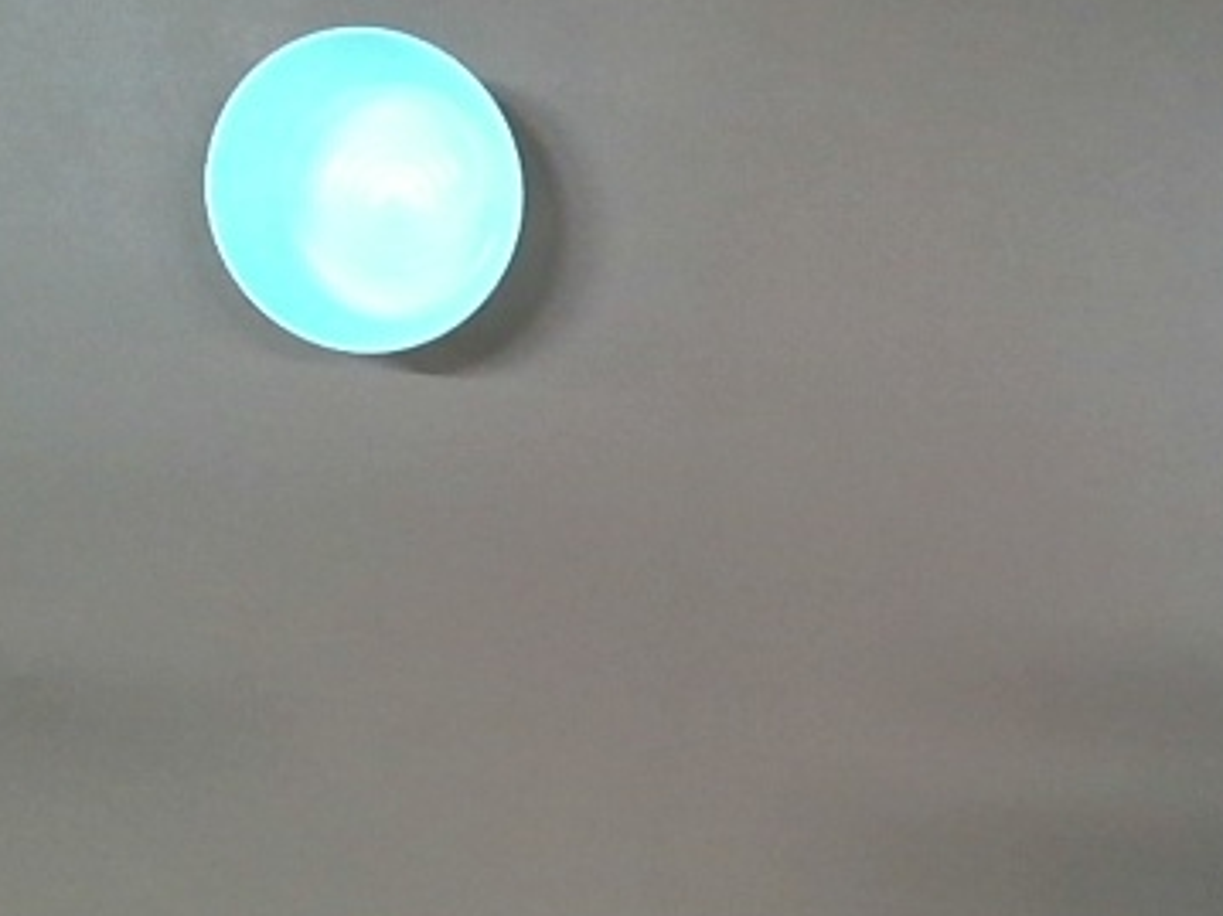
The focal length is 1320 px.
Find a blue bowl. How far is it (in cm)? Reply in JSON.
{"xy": [362, 151], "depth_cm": 52.6}
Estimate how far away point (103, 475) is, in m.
0.555
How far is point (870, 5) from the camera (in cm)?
52.2
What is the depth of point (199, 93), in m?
0.532
